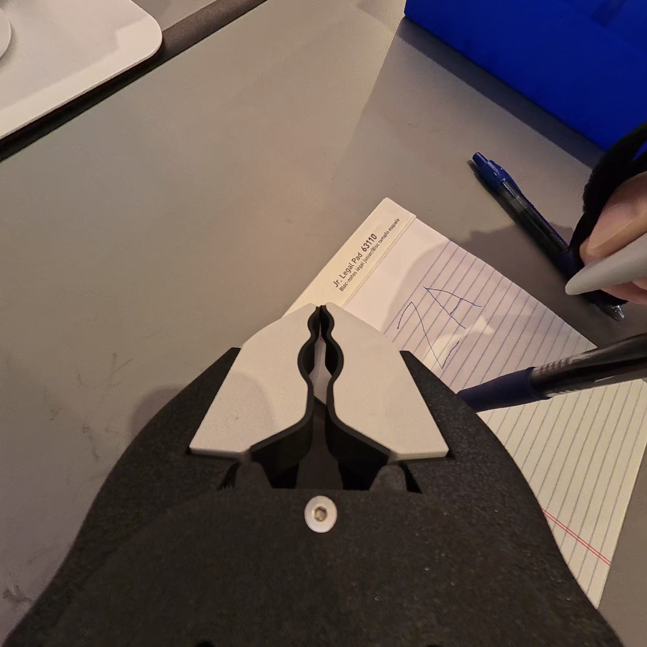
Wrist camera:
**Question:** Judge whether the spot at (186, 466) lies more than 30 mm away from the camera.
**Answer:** yep

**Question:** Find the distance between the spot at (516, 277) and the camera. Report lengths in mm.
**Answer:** 176

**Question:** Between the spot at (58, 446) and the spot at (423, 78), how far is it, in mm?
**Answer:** 332

